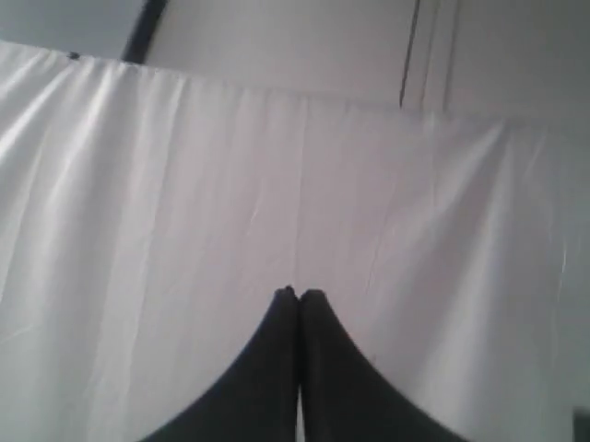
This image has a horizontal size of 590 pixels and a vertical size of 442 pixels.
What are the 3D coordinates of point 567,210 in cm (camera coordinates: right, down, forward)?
(25.7, 0.9, 43.1)

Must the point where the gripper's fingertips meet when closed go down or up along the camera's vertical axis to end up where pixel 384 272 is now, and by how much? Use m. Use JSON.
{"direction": "down", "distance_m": 0.033}

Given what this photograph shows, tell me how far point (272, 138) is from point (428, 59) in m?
0.217

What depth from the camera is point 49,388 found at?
423 millimetres

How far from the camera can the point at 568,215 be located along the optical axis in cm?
42.9

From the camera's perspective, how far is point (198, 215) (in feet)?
1.503

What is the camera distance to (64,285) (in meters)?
0.453

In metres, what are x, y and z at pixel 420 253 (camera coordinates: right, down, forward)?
(0.115, 0.048, 0.411)

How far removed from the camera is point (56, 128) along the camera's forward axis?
50.9cm

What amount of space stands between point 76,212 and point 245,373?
0.450 metres

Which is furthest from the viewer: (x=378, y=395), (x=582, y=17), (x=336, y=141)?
(x=582, y=17)

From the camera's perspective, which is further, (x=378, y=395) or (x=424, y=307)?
(x=424, y=307)

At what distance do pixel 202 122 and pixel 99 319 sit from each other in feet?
0.735

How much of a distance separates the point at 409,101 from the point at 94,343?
417 mm

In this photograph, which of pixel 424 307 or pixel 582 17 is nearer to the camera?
pixel 424 307

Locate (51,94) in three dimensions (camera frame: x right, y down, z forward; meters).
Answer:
(-0.274, -0.120, 0.519)

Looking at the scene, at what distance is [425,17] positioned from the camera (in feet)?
1.831

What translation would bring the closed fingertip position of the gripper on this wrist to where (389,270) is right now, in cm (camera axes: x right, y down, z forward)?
(8.5, 3.1, 29.3)

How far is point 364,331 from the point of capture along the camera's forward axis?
0.402 metres

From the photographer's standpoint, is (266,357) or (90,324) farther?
(90,324)

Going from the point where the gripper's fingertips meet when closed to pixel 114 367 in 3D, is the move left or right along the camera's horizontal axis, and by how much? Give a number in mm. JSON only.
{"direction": "left", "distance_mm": 166}

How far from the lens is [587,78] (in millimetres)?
510

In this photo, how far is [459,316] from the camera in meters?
0.390

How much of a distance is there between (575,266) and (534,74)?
230 millimetres

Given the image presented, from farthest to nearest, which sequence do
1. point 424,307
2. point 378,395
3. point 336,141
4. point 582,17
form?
1. point 582,17
2. point 336,141
3. point 424,307
4. point 378,395

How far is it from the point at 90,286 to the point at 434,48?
1.518 feet

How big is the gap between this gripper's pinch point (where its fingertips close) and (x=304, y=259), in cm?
31.3
